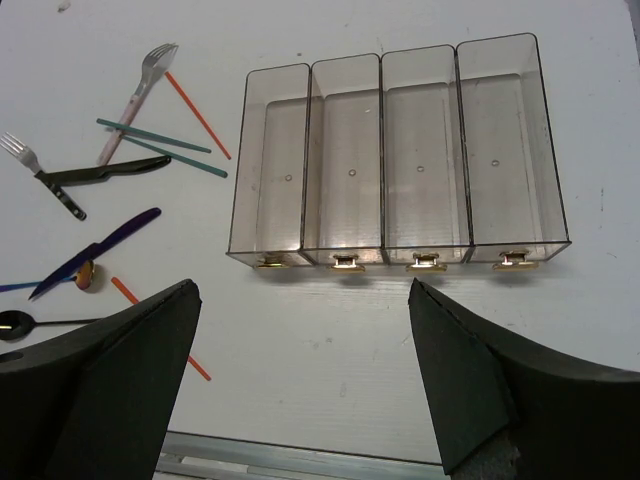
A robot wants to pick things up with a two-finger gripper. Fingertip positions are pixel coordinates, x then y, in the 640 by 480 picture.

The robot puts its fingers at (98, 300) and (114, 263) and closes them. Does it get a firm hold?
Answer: No

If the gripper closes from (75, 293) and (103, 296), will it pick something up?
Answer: No

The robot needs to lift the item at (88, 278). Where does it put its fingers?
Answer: [[85, 295], [100, 258]]

